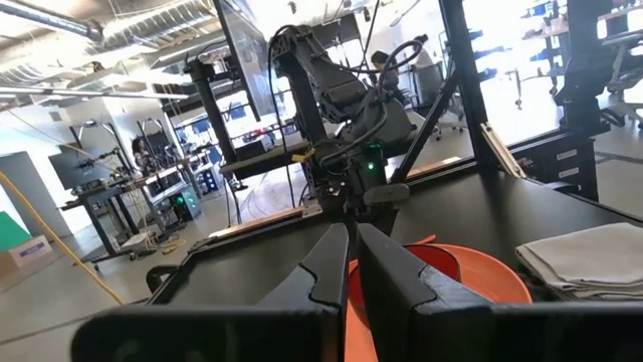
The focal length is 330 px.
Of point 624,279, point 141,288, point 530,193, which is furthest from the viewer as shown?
point 141,288

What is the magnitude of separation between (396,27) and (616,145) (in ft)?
9.441

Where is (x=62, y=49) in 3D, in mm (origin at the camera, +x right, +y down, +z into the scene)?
(-3383, -1742, 4163)

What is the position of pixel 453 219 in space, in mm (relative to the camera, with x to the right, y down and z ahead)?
(221, 60, 554)

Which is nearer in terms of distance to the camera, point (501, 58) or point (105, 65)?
point (501, 58)

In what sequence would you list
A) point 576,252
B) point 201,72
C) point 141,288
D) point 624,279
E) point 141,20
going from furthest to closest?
point 141,20
point 141,288
point 201,72
point 576,252
point 624,279

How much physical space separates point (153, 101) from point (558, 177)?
5.471m

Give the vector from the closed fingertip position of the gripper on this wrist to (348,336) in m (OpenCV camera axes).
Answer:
(0.016, 0.145, 0.240)

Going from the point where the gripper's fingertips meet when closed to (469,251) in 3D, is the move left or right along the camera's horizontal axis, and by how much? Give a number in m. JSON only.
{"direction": "right", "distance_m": 0.166}

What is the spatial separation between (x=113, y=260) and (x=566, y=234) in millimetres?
5012

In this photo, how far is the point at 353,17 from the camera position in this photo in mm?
4437

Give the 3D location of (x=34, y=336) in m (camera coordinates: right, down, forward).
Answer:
(-2.543, 1.335, 2.833)

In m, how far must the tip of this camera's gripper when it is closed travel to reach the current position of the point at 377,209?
0.363

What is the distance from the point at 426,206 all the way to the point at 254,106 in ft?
2.313

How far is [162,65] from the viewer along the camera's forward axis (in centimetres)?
498.4

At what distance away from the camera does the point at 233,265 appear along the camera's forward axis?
67.2 cm

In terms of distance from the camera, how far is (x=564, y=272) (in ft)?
1.081

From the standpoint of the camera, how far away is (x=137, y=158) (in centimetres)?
458.0

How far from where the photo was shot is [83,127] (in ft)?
14.554

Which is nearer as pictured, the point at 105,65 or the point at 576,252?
the point at 576,252

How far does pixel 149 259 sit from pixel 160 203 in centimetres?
104.8

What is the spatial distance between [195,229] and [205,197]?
1331 mm

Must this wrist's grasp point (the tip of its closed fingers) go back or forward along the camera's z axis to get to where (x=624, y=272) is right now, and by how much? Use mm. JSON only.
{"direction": "forward", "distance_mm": 196}

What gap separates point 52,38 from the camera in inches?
160.89

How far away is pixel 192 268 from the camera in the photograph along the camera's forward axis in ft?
2.424

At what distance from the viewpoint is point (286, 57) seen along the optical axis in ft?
2.105

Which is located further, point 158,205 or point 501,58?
point 158,205
